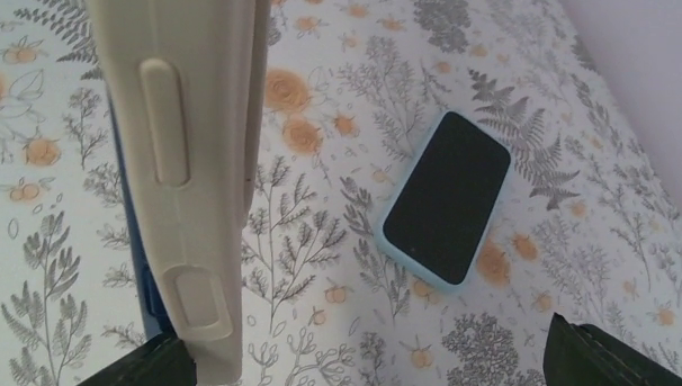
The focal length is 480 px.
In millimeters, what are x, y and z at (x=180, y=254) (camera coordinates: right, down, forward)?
(-24, 9, 75)

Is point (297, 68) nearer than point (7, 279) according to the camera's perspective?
No

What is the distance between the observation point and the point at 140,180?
65 mm

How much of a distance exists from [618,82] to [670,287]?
9.55 inches

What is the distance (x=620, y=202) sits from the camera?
0.45 metres

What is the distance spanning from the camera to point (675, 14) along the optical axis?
46.6 centimetres

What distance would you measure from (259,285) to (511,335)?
7.23 inches

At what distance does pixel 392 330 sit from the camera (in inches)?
12.40

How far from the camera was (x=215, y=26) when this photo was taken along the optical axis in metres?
0.05

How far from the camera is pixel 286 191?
33.5 centimetres

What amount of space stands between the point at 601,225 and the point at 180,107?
44.9cm

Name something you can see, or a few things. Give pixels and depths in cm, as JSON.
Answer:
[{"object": "phone", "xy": [446, 197], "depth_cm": 36.2}, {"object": "cream case", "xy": [185, 79], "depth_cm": 5.5}]

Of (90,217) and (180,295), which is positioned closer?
(180,295)

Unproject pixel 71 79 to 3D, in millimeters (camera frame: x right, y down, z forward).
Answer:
(-174, -74, 320)

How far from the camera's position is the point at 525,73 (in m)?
0.49

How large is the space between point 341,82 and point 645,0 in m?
0.36

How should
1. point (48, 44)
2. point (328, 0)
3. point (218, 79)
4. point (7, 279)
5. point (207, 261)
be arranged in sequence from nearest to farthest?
1. point (218, 79)
2. point (207, 261)
3. point (7, 279)
4. point (48, 44)
5. point (328, 0)

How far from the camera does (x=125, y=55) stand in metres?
0.05
